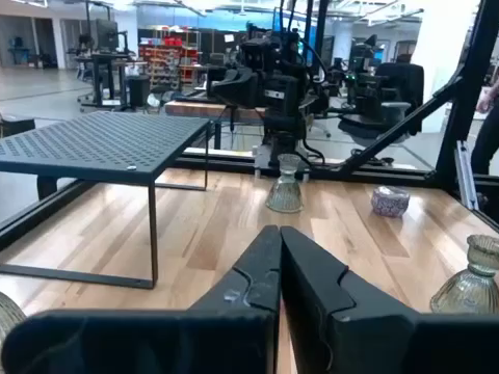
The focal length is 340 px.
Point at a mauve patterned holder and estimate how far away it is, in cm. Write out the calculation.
Position in the image: (390, 197)
Endpoints: (372, 198), (408, 205)
Span in the image = √((408 − 372)² + (205 − 198)²) = 37 px
Real span ≈ 6.1 cm
Distance from the camera = focal length × real span / span in the image = 340 × 6.1 / 37 = 56.1 cm
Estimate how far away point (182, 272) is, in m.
0.41
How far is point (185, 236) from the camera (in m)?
0.49
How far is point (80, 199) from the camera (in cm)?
57.7
